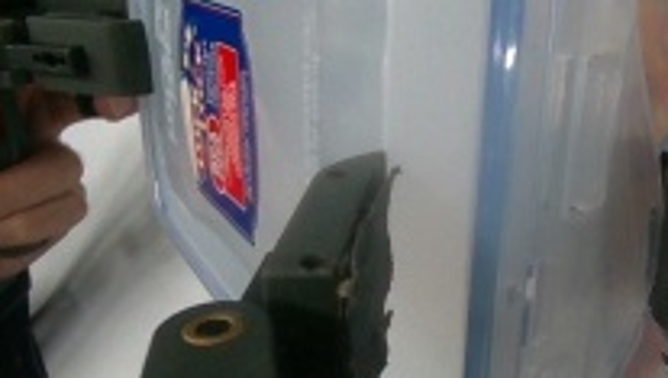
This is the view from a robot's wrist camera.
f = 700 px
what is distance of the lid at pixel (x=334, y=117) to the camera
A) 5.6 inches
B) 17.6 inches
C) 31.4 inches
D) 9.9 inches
A)

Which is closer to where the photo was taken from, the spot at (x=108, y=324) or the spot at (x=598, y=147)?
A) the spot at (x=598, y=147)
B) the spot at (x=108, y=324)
A)

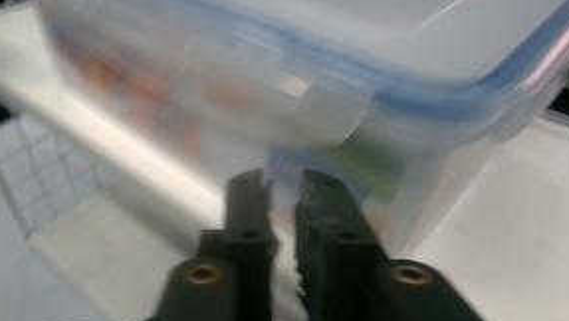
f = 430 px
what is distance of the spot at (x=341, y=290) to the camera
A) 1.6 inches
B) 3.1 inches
B)

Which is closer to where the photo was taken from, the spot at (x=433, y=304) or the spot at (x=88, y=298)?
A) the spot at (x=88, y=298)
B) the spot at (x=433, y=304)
B)

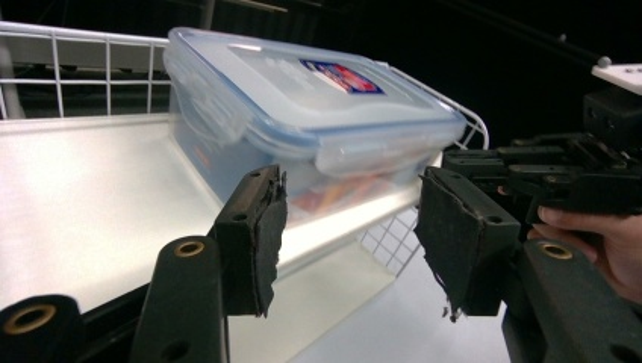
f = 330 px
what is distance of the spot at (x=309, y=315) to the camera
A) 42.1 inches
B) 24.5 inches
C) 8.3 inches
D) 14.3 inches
D)

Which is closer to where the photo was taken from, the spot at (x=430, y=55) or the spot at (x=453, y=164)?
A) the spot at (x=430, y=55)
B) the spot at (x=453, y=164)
B)

